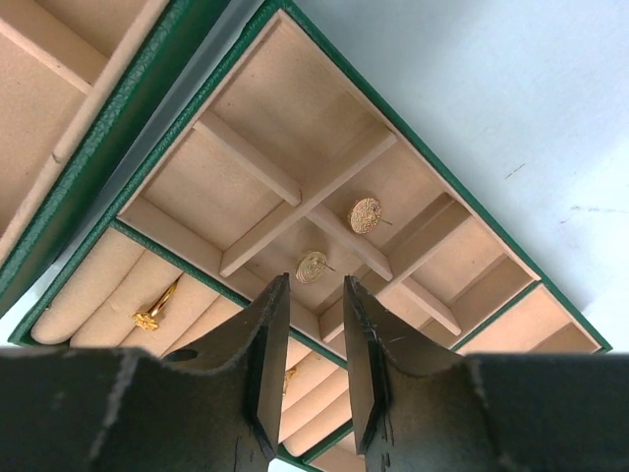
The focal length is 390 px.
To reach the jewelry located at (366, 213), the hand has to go right.
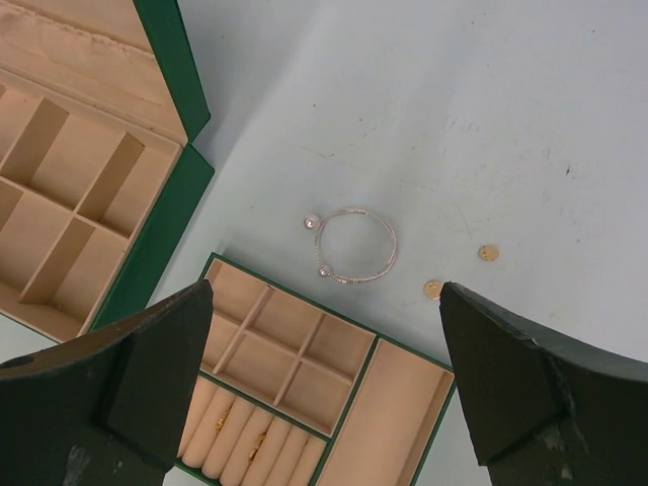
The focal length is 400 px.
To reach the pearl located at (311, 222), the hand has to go left.
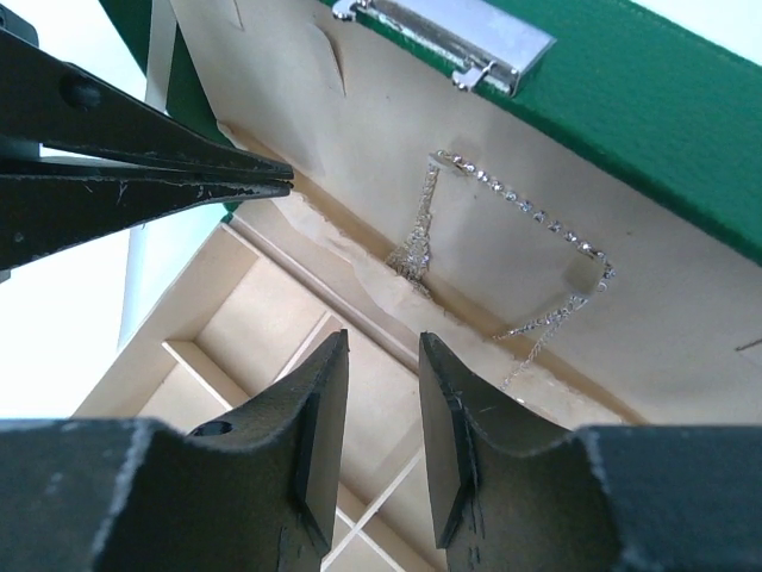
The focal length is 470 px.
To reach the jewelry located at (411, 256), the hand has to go right.
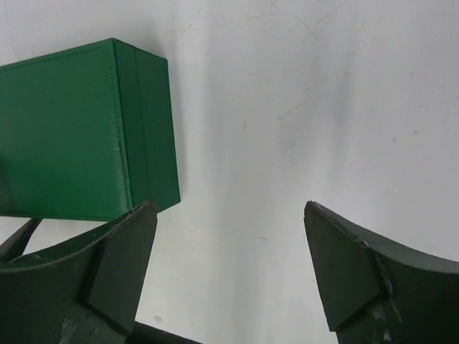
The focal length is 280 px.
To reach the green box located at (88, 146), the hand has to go left.
